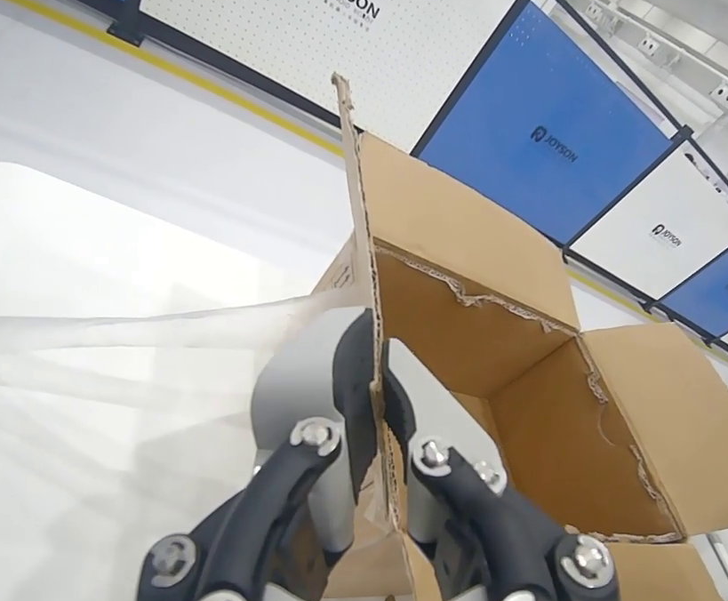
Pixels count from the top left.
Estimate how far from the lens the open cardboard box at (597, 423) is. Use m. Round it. ~0.42 metres
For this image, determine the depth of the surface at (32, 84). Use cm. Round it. ~148 centimetres
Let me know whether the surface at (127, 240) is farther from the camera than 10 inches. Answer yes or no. Yes
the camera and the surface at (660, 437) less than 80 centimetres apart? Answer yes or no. Yes
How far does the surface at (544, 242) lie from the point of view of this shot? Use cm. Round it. ~52 centimetres
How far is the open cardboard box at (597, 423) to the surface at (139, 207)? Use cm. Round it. ~140 centimetres
